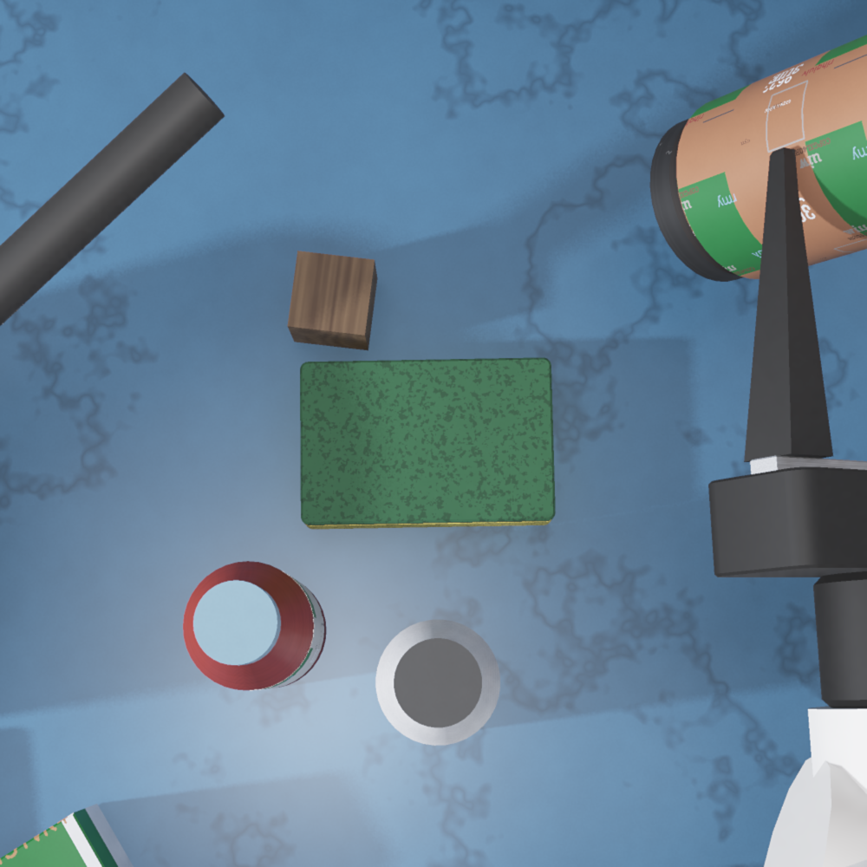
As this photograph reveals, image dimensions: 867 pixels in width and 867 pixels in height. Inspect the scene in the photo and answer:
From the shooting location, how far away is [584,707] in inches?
27.17

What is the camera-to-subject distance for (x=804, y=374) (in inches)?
21.83

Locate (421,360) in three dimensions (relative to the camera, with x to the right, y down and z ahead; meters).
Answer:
(-0.005, -0.031, 0.687)

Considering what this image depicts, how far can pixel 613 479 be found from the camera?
0.704 metres

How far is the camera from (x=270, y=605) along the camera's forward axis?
58.0cm

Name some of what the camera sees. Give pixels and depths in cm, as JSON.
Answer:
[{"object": "block", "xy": [332, 300], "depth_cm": 68.3}, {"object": "bottle", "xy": [253, 627], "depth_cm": 57.9}]

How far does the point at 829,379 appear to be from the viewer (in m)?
0.710

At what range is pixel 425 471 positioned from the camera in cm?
67.9

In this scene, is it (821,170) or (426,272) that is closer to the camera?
(821,170)

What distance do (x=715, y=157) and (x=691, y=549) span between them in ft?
0.585

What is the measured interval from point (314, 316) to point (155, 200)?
0.330ft

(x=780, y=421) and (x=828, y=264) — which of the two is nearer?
(x=780, y=421)

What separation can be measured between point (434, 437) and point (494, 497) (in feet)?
0.116

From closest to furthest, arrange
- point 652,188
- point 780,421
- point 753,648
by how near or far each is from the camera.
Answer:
point 780,421, point 652,188, point 753,648

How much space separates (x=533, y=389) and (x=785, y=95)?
0.165 m

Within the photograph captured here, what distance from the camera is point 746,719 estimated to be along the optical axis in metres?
0.689

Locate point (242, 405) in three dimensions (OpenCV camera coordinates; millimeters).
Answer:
(-84, -12, 710)

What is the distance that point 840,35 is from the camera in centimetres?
73.3
